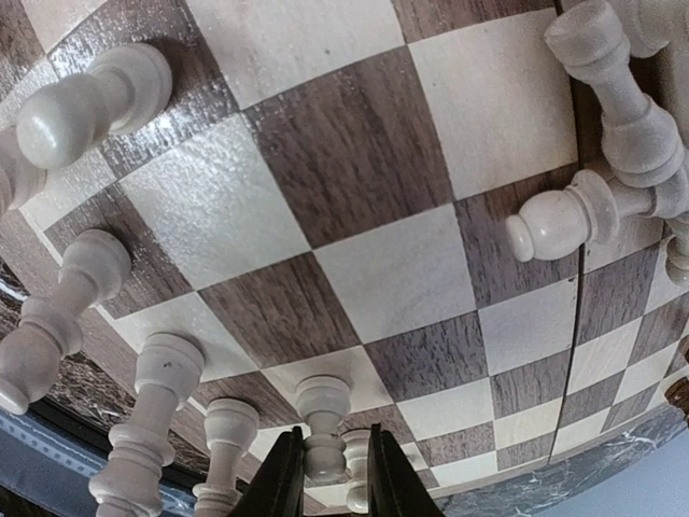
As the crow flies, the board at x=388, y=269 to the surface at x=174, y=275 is 1.9 inches.
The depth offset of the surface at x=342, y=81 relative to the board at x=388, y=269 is -0.9 inches.
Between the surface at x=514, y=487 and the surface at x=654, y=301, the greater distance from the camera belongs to the surface at x=514, y=487.
